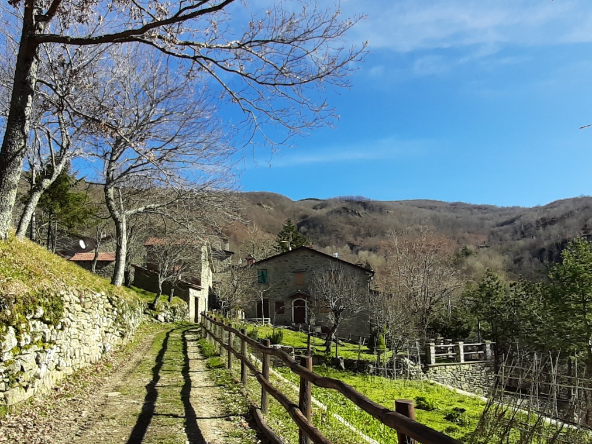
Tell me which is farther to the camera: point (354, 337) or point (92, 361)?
point (354, 337)

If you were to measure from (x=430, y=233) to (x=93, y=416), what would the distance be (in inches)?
2004

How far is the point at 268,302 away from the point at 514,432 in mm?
44115

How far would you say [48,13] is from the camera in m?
9.02

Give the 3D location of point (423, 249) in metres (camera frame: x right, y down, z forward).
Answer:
(9.19, 2.21, 39.25)

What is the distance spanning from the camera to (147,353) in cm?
1485

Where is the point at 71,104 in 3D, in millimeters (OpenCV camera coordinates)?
(-4184, -2117, 10232)

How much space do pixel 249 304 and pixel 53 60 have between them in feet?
131

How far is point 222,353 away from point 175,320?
22590mm

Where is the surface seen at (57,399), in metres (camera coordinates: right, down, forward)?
(-3.53, 2.64, 7.62)

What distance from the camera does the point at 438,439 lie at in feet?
7.82

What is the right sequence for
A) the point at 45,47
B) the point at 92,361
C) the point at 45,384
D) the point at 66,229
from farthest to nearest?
the point at 66,229 > the point at 45,47 > the point at 92,361 > the point at 45,384

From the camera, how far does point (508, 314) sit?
3718 cm

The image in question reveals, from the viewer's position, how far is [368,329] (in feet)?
152

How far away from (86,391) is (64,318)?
150 centimetres

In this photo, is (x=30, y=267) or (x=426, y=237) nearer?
(x=30, y=267)

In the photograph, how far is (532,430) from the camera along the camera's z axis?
7646 millimetres

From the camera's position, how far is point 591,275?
28656mm

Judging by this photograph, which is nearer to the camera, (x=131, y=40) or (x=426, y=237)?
(x=131, y=40)

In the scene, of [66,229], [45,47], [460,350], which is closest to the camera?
[45,47]

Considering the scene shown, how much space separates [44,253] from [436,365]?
20.1m

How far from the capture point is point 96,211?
39.0 metres

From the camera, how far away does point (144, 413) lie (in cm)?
716
